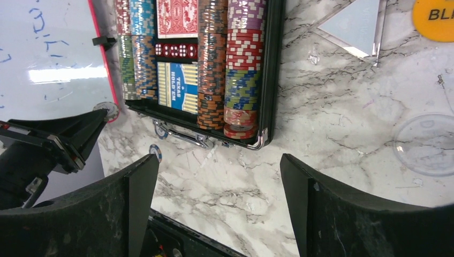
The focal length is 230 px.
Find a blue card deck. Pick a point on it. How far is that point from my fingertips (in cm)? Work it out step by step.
Where the fingertips would meet: pixel (220, 159), depth ≈ 14.9 cm
Blue card deck: pixel (179, 80), depth ≈ 32.2 cm
Ahead = object depth − fingertip depth = 32.2 − 14.9 = 17.3 cm
Right of the fingertips ≈ -6.2 cm
Down from the fingertips ≈ -8.7 cm
Straight-line distance = √(ahead² + right² + down²) = √(17.3² + (-6.2)² + (-8.7)²) = 20.3 cm
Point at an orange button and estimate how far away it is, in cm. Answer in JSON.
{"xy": [435, 19], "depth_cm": 16.6}
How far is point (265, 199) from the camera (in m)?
0.305
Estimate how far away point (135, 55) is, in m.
0.348
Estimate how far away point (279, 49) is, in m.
0.235
